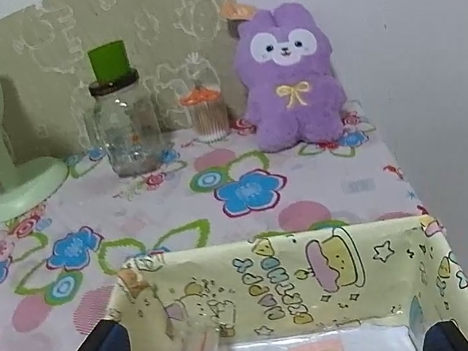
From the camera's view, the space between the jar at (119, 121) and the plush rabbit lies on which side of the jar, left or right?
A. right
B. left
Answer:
A.
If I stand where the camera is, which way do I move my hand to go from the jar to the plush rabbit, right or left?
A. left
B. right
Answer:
B.
